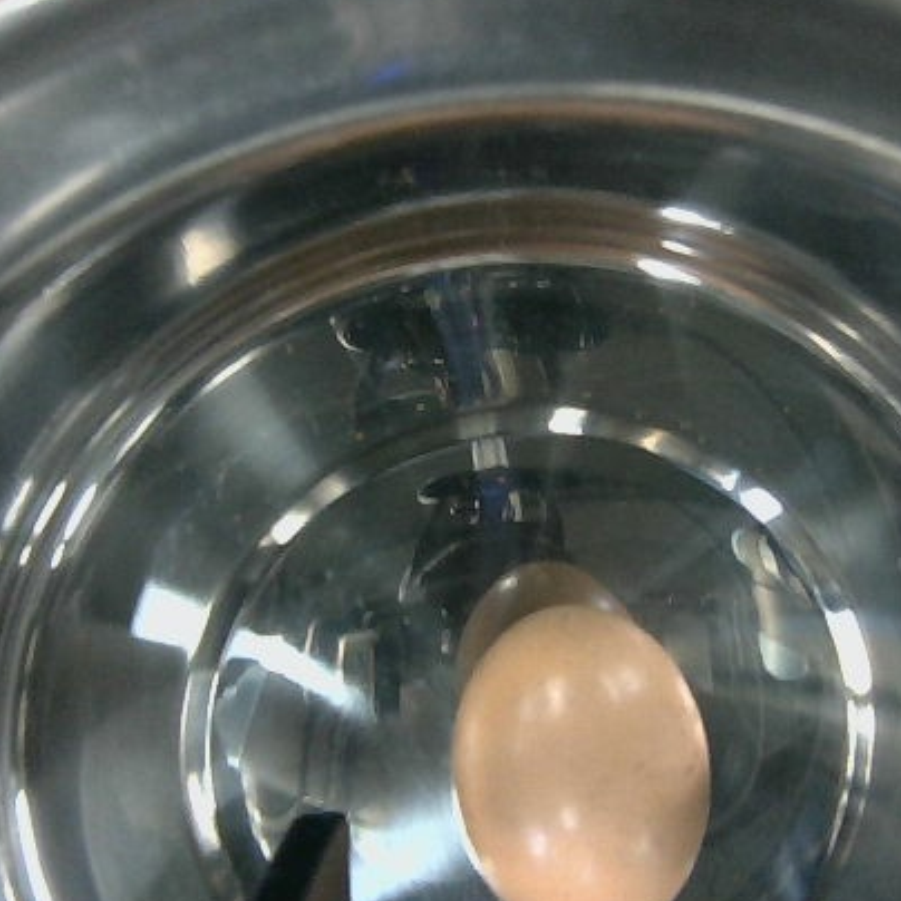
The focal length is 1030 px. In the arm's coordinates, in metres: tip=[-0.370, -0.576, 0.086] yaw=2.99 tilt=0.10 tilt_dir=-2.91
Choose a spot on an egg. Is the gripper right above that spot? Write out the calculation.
Egg: at (578, 766)
Where the gripper would land: (640, 839)
Error right in the picture ≈ -0.009 m
Error up in the picture ≈ 0.013 m
Picture right, in the arm's axes = (cos(yaw), sin(yaw)) = (cos(2.99), sin(2.99)) = (-0.989, 0.151)
Picture up, in the arm's axes = (-sin(yaw), cos(yaw)) = (-0.151, -0.989)
Move = error right * picture right + error up * picture up = -0.009 * (-0.989, 0.151) + 0.013 * (-0.151, -0.989) = (0.007, -0.014) m
Goal = tip + move = (-0.370, -0.576) + (0.007, -0.014) = (-0.363, -0.590) m
Length of the move = sqrt(0.007^2 + (-0.014)^2) = 0.016 m
Lined up (within 0.02 m)? 0.016 < 0.02, so yes
